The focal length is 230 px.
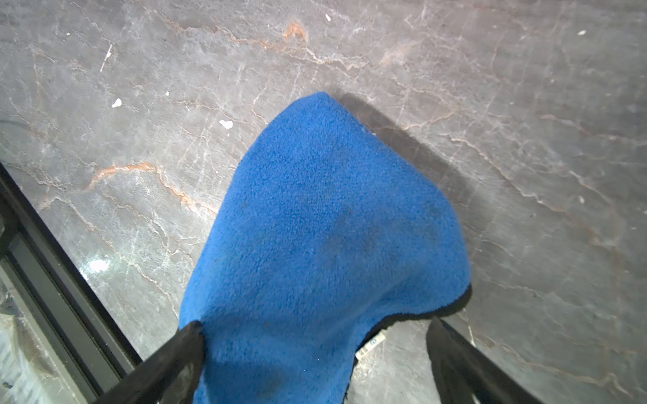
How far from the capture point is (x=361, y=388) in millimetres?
154

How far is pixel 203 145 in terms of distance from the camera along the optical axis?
185 millimetres

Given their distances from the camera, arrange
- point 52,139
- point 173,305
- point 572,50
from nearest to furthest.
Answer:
point 572,50 → point 173,305 → point 52,139

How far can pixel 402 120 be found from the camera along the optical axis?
0.15 m

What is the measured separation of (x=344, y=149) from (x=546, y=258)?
129 mm

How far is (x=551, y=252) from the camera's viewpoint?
0.14 m

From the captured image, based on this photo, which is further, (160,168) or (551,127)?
(160,168)

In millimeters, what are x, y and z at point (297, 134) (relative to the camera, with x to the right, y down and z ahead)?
(-14, -34, 124)

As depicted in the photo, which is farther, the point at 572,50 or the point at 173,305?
the point at 173,305

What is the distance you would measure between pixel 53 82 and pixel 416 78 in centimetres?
34.3

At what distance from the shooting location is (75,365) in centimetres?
20.6

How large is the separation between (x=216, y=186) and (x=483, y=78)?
0.644 feet

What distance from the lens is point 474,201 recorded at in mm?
143

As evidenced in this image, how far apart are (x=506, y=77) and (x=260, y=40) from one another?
170mm

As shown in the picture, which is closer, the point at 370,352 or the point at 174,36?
the point at 370,352

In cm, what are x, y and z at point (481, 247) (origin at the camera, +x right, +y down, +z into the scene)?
(9.5, 2.6, 14.2)

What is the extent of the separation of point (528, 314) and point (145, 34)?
347mm

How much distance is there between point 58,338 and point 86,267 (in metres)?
0.07

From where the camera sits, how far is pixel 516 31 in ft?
0.46

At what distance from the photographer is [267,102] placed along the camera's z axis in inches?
6.85

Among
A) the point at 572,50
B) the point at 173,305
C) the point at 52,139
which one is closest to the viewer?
the point at 572,50

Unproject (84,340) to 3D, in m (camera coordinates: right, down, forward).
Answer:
(-0.217, 0.117, 0.205)

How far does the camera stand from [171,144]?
19.2 cm
